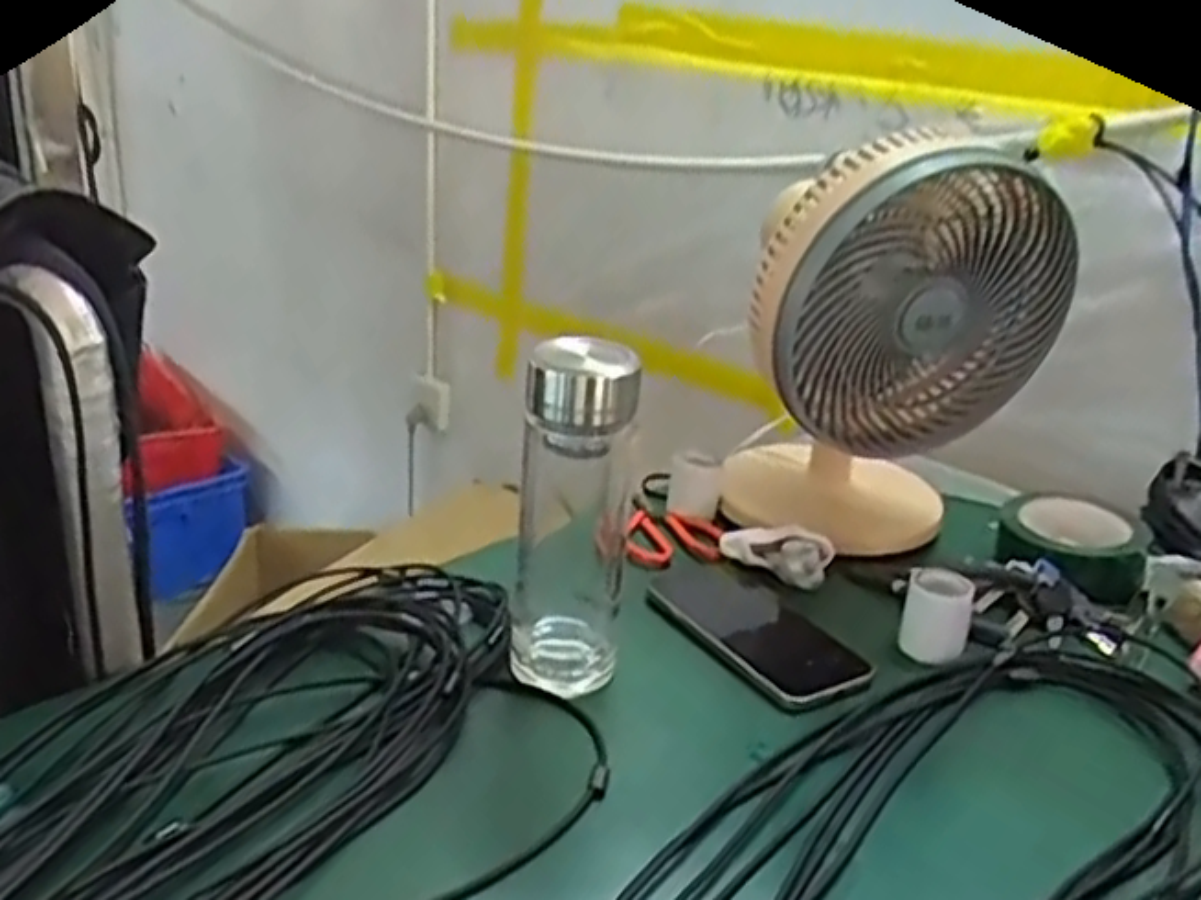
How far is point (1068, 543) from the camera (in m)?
0.815
